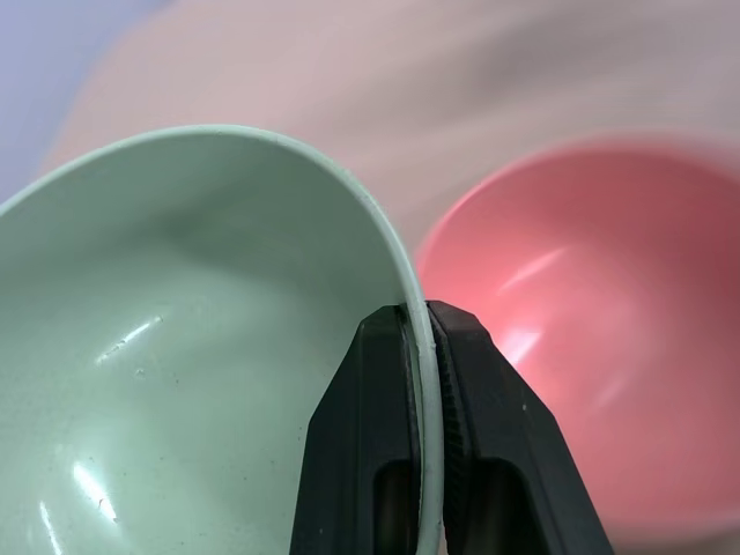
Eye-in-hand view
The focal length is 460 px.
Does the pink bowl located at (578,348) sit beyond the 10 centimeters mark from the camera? Yes.
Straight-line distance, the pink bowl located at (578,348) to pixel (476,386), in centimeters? 14.8 centimeters.
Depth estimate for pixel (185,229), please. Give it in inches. 5.1 inches.
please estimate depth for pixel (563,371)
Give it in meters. 0.192 meters.
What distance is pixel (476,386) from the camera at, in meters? 0.066 meters.
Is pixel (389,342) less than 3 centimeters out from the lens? No.
